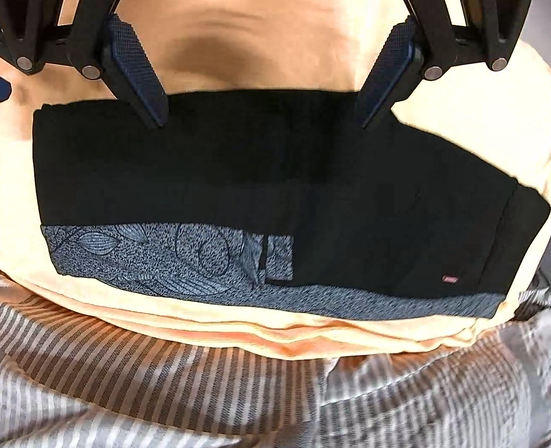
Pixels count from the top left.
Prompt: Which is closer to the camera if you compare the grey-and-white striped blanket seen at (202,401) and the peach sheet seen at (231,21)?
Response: The peach sheet

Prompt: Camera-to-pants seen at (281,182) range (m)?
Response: 0.201m

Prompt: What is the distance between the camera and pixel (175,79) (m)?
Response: 0.170m

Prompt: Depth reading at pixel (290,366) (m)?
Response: 0.256m

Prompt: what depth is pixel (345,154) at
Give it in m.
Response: 0.197m

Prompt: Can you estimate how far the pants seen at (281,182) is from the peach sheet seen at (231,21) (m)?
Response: 0.138m

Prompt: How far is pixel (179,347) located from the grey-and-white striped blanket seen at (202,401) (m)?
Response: 0.072m

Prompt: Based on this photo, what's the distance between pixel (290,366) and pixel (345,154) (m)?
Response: 0.223m

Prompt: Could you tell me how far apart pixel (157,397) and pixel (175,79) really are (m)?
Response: 0.277m

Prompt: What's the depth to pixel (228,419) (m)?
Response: 0.187m

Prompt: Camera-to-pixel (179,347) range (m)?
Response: 0.250m

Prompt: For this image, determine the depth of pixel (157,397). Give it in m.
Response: 0.184m

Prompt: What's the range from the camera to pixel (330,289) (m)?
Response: 0.239m

